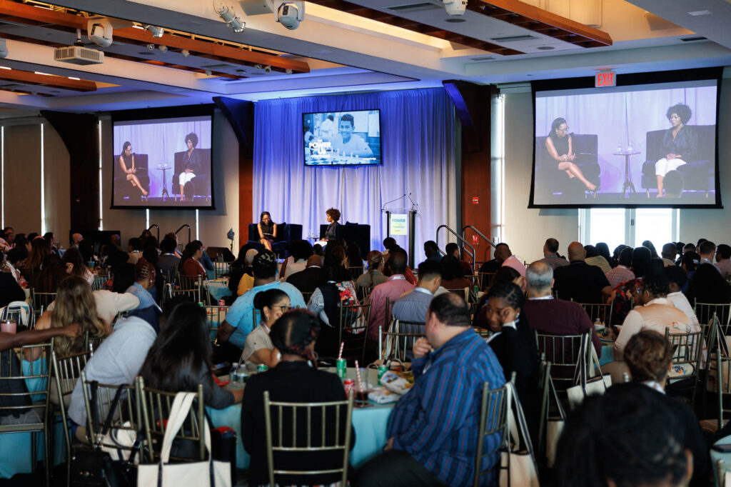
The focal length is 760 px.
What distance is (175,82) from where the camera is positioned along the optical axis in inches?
555

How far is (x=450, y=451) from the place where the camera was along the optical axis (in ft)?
10.5

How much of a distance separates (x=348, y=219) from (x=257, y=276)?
1010 cm

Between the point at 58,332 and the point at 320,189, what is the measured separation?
11.8 metres

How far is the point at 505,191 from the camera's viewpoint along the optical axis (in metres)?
14.2

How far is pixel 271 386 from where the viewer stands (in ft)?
10.6

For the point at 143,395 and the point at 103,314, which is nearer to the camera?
the point at 143,395

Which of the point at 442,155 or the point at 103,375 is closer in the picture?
the point at 103,375

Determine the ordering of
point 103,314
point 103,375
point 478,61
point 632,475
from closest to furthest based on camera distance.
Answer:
point 632,475 → point 103,375 → point 103,314 → point 478,61

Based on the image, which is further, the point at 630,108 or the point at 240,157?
the point at 240,157

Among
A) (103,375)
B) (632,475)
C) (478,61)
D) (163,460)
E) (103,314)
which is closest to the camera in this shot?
(632,475)

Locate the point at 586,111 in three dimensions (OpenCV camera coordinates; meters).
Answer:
(3.77, -2.25, 12.93)

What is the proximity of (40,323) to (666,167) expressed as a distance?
10379mm

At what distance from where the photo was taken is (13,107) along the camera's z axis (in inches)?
703

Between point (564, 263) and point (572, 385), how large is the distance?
4356mm

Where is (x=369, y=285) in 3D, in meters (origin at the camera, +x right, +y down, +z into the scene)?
(0.04, 0.46, 8.23)

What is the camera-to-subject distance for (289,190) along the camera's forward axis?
16.3m

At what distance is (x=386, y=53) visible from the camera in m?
11.1

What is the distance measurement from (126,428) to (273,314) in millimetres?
1227

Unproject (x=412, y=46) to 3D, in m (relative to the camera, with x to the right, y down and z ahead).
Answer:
(0.73, -3.05, 11.71)

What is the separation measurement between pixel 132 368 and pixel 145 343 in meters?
0.14

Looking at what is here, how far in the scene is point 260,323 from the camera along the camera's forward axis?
4.73m

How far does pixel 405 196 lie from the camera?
15062 mm
